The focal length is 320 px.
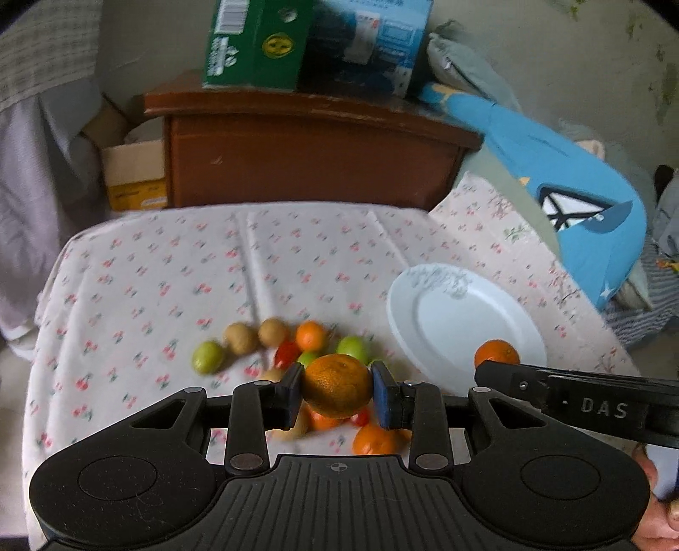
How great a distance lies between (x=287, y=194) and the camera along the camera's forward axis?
0.448 m

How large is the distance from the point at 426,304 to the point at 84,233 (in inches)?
18.02

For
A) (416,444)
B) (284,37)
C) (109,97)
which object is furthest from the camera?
(109,97)

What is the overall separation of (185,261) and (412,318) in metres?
0.261

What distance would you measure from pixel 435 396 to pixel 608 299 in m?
0.382

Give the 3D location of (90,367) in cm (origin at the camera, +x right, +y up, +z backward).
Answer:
(-22.0, -6.6, -20.9)

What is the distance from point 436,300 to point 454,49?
1.553ft

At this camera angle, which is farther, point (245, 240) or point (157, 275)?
point (245, 240)

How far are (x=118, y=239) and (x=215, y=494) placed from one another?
39.3 cm

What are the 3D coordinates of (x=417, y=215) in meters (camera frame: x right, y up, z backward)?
(0.130, 0.129, -0.512)

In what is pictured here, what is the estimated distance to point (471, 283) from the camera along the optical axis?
40.1 centimetres

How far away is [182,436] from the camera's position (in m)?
0.065

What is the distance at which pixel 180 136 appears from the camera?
1.092ft

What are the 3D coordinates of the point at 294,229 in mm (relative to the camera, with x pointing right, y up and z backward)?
(-61, 83, -411)

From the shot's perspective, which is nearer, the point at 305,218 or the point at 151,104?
the point at 151,104

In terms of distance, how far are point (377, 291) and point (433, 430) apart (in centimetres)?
29.3

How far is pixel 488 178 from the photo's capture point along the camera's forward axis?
451 mm

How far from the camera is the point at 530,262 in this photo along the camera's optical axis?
387mm

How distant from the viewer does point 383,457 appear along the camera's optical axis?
62mm

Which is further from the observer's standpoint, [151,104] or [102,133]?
[102,133]

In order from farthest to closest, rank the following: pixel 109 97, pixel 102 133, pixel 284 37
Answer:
1. pixel 109 97
2. pixel 102 133
3. pixel 284 37

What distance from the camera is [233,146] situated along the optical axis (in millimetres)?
368

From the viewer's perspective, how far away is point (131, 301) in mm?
272
